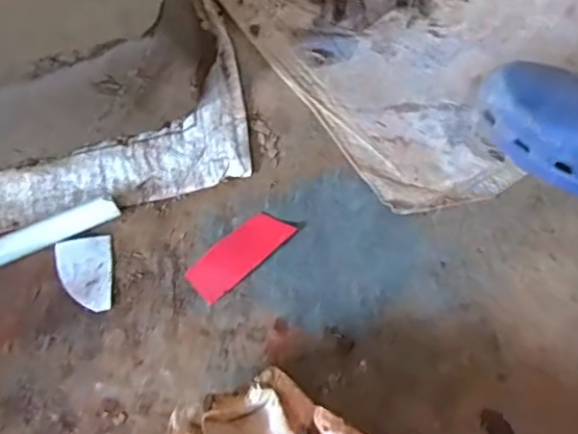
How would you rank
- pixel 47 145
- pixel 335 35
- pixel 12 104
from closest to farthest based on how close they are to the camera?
pixel 12 104
pixel 47 145
pixel 335 35

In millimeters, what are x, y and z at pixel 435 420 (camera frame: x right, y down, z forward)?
(124, 173, 469)

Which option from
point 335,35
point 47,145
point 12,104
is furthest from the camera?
point 335,35

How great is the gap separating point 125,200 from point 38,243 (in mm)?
92

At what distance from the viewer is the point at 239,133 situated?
609mm

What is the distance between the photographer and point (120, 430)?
1.586ft

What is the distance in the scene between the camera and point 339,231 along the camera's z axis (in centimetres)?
55.3

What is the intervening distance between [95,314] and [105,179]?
146 millimetres

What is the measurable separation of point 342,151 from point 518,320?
24.1 cm

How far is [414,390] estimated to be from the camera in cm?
48.0

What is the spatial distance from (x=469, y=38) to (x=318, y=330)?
0.39 meters

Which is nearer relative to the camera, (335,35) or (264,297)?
(264,297)

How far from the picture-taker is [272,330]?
516 millimetres

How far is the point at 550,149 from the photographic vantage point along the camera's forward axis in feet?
1.66

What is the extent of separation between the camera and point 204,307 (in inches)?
20.78

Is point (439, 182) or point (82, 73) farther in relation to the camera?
point (439, 182)

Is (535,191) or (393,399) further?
(535,191)

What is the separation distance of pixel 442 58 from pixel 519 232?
0.729ft

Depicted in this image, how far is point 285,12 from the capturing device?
0.69m

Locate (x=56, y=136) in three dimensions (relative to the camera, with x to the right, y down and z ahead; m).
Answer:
(-0.234, -0.081, 0.573)

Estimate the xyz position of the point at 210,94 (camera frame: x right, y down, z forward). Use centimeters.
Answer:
(-8.8, -13.7, 63.6)

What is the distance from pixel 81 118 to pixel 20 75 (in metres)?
0.08

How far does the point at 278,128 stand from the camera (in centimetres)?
61.6
